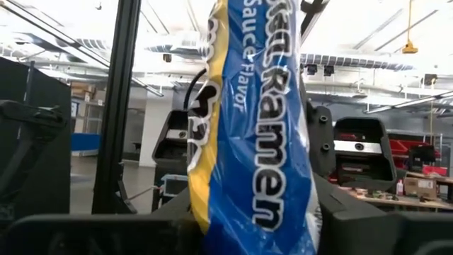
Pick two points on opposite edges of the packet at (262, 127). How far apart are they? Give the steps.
Physical span ≈ 3.3 cm
Edge pixels: (187, 136), (306, 123)
Apparent span = √((306 − 187)² + (136 − 123)²) = 120 px
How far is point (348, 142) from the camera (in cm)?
17.6
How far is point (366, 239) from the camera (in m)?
0.045
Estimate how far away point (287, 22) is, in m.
0.065
